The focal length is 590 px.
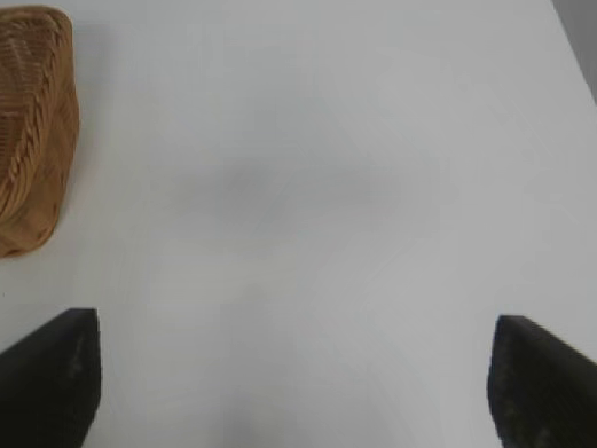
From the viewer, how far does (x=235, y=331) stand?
1.200ft

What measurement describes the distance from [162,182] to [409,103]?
0.666ft

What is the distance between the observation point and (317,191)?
42.1 cm

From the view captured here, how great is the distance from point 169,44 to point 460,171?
0.28m

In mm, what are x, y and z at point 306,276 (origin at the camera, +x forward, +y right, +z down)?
(384, 5, 34)

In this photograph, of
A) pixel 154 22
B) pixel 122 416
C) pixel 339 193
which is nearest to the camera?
pixel 122 416

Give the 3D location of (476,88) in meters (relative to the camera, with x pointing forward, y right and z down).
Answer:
(0.471, 0.143, -0.109)

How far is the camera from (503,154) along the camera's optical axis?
1.418 feet

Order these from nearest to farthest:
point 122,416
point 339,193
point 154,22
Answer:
point 122,416
point 339,193
point 154,22

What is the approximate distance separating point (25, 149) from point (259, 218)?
0.506 feet

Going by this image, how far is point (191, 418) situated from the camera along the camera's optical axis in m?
0.34

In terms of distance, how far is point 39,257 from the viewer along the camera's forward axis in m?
0.40

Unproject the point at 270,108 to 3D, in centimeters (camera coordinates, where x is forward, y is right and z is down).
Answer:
(46.9, -2.2, -9.3)

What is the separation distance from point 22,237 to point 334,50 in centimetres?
29.0

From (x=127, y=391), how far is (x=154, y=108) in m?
0.23

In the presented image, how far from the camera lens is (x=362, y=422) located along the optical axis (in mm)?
332

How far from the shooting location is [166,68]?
50.3 centimetres

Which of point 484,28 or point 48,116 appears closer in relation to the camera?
point 48,116

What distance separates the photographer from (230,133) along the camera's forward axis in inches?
18.00

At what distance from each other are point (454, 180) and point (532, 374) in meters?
0.33

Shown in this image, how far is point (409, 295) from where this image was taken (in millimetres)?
373

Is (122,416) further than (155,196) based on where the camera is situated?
No

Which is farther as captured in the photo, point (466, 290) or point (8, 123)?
point (8, 123)
